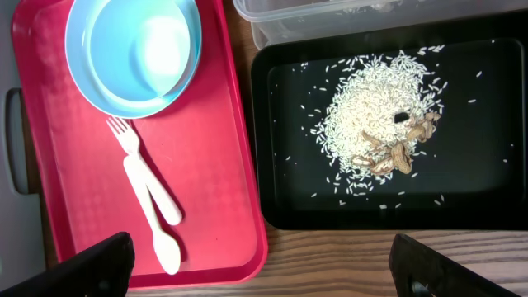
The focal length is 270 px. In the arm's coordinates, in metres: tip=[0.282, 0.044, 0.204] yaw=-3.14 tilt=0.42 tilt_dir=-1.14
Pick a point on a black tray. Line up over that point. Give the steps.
Black tray: at (477, 139)
Where the gripper would land: (296, 170)
Error right in the image ≈ 0.177 m
Error up in the image ≈ 0.037 m
Image right, in the arm's axes = (cos(yaw), sin(yaw)) = (cos(-3.14), sin(-3.14)) = (-1.000, -0.002)
Image up, in the arm's axes = (-sin(yaw), cos(yaw)) = (0.002, -1.000)
Move = error right × image right + error up × image up = 0.177 × (-1.000, -0.002) + 0.037 × (0.002, -1.000) = (-0.177, -0.037) m
New position = tip + move = (0.282, 0.044) + (-0.177, -0.037) = (0.105, 0.007) m
Distance to move = √((-0.177)² + (-0.037)²) = 0.181 m
Lined up before the move (within 0.02 m)? 0.181 ≥ 0.02, so no
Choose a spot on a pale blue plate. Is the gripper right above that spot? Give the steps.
Pale blue plate: at (129, 94)
Where the gripper would land: (296, 170)
Error right in the image ≈ -0.203 m
Error up in the image ≈ 0.087 m
Image right, in the arm's axes = (cos(yaw), sin(yaw)) = (cos(-3.14), sin(-3.14)) = (-1.000, -0.002)
Image up, in the arm's axes = (-sin(yaw), cos(yaw)) = (0.002, -1.000)
Move = error right × image right + error up × image up = -0.203 × (-1.000, -0.002) + 0.087 × (0.002, -1.000) = (0.203, -0.087) m
New position = tip + move = (0.282, 0.044) + (0.203, -0.087) = (0.485, -0.043) m
Distance to move = √(0.203² + (-0.087)²) = 0.221 m
Lined up (within 0.02 m)? 0.221 ≥ 0.02, so no
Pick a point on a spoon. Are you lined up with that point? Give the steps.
Spoon: at (166, 244)
Where the gripper would land: (296, 170)
Error right in the image ≈ -0.160 m
Error up in the image ≈ -0.098 m
Image right, in the arm's axes = (cos(yaw), sin(yaw)) = (cos(-3.14), sin(-3.14)) = (-1.000, -0.002)
Image up, in the arm's axes = (-sin(yaw), cos(yaw)) = (0.002, -1.000)
Move = error right × image right + error up × image up = -0.160 × (-1.000, -0.002) + (-0.098) × (0.002, -1.000) = (0.160, 0.098) m
New position = tip + move = (0.282, 0.044) + (0.160, 0.098) = (0.442, 0.142) m
Distance to move = √(0.160² + 0.098²) = 0.188 m
Lined up (within 0.02 m)? 0.188 ≥ 0.02, so no
